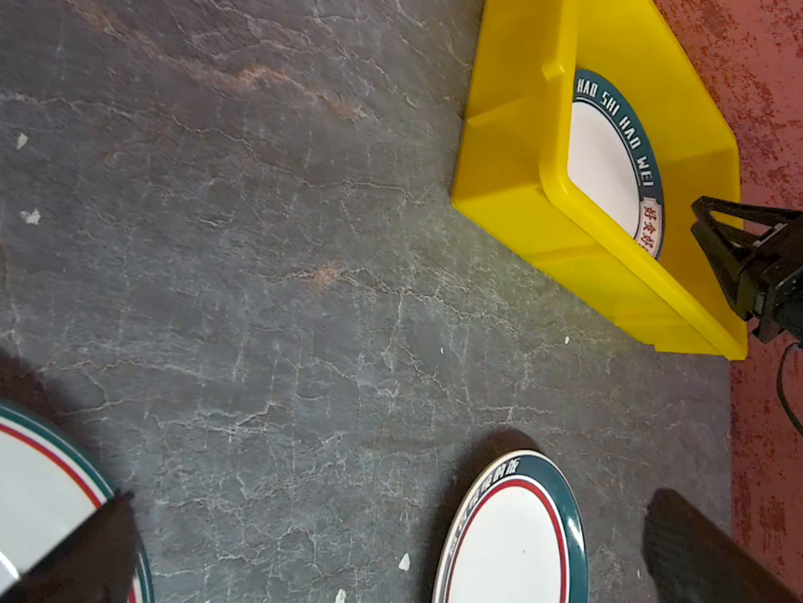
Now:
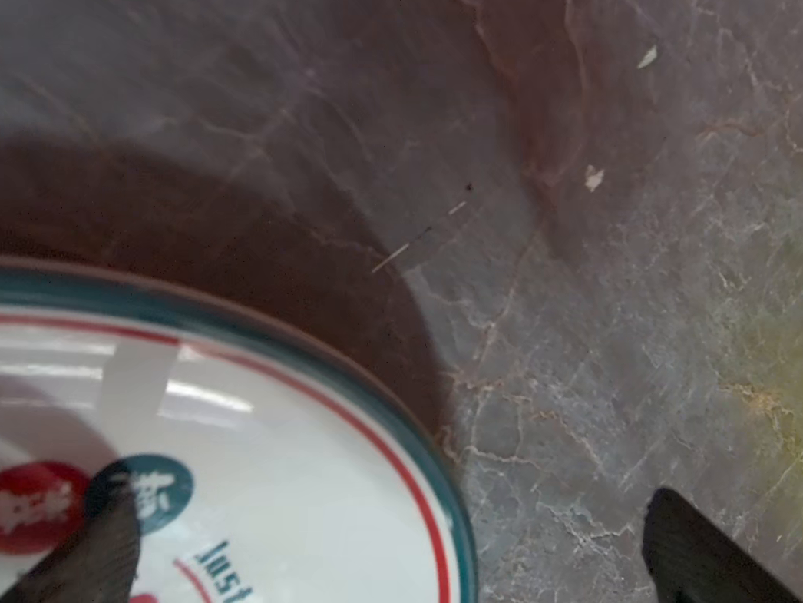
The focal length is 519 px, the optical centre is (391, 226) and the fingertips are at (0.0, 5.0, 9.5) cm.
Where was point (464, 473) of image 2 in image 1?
[67, 430]
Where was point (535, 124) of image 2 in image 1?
out of view
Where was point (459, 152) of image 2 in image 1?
out of view
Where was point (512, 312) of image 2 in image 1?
[24, 317]
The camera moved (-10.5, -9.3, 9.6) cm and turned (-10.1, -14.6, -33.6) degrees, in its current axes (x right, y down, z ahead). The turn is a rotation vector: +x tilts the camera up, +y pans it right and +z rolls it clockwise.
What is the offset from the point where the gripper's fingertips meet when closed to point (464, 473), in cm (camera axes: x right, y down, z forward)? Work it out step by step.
In image 1: (67, 430)
Lens distortion: small
Without the rotation = (67, 430) rotated by (10.1, 14.6, 33.6) degrees = (203, 171)
Shift in y = 171 − 473 = -302 px
Pixels from centre = 171 − 226 = -55 px
Depth = (focal length × move down − pixels from centre × move ahead) ÷ shift = (519 × (-9.3) − (-55) × 9.6) ÷ (-302) = (-4826.7 − (-528)) ÷ (-302) = -4298.7 ÷ (-302) = 14.2 cm
Right of the camera ≈ 2.0 cm
Down from the camera ≈ 6.3 cm
Offset = (right, down, depth) − fingertips = (2.0, 6.3, 14.2) − (0.0, 5.0, 9.5) = (2.0, 1.3, 4.7) cm
Between the fingers? no
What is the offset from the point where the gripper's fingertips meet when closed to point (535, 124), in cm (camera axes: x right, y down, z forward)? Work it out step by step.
In image 1: out of view, so can't triangulate
Depth by eye ≈ 11.7 cm
Right of the camera = (x − centre x) × depth ÷ focal length = (535 − 391) × 11.7 ÷ 519 = 3.2 cm
Down from the camera = (y − centre y) × depth ÷ focal length = (124 − 226) × 11.7 ÷ 519 = -2.3 cm
Offset = (right, down, depth) − fingertips = (3.2, -2.3, 11.7) − (0.0, 5.0, 9.5) = (3.2, -7.3, 2.2) cm
Between the fingers? no
